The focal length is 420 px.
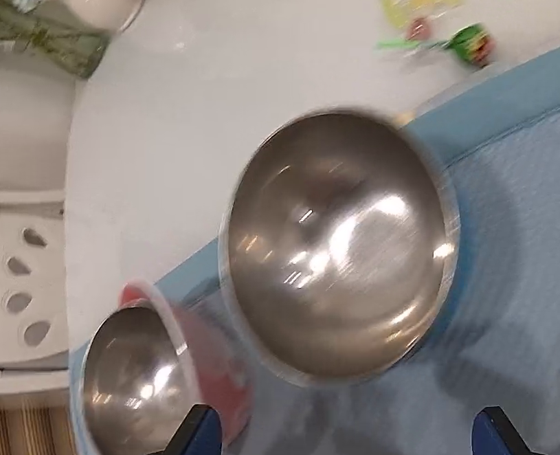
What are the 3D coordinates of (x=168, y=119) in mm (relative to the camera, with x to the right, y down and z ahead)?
(-122, -119, 440)

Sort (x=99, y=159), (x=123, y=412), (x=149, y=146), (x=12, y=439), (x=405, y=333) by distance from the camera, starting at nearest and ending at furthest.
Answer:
(x=405, y=333) → (x=123, y=412) → (x=149, y=146) → (x=99, y=159) → (x=12, y=439)

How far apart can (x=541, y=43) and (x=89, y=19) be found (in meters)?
0.668

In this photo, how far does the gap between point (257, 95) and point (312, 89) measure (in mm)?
60

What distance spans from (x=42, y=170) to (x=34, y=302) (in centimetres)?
30.4

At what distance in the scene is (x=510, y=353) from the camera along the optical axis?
0.175 meters

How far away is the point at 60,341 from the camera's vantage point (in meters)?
0.603

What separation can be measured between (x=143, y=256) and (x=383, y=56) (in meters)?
0.293

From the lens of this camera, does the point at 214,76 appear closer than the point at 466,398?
No

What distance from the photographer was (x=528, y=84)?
18.8 cm

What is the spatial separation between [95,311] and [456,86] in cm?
45.5

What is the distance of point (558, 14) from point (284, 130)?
0.179 m

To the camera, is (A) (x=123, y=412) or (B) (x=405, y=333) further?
(A) (x=123, y=412)

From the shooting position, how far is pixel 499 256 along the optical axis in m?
0.188

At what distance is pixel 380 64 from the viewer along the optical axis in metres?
0.268

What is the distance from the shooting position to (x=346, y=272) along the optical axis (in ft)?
0.669

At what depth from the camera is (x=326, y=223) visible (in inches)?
8.49

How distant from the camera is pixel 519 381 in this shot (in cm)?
16.9

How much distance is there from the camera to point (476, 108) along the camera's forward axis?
0.207 metres

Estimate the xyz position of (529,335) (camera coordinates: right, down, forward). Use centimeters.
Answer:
(11.8, 4.8, 17.0)

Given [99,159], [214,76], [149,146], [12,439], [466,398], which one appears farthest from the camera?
[12,439]

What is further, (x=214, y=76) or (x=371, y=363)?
(x=214, y=76)

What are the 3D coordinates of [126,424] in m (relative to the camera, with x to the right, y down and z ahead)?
(-0.116, 0.136, 0.269)
